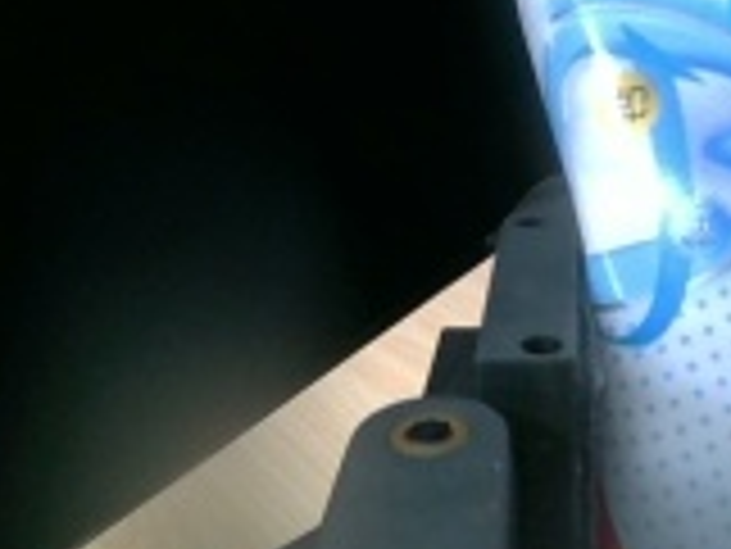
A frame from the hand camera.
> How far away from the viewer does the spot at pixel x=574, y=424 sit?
The depth at the spot at pixel x=574, y=424 is 77 mm.
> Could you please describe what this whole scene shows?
Dark grey mechanical parts with round holes stand in the lower middle, beside a shiny white and blue item with a small yellow spot on the right. A strip of pale, wood-like surface runs diagonally behind them. The upper left is almost entirely black.
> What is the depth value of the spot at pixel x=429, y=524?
The estimated depth of the spot at pixel x=429, y=524 from the camera is 64 mm.
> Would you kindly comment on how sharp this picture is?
Blurry and low in detail.
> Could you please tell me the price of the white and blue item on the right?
I can't tell its price from the photo.
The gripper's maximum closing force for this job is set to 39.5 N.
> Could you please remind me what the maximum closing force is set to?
The maximum closing force is set to 39.5 N.
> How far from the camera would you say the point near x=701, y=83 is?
From the look of it, the point near x=701, y=83 is 79 mm from the camera.
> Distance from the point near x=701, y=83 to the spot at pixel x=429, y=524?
In the real scene, the spot at pixel x=429, y=524 and the point near x=701, y=83 are separated by 42 mm, point to point.
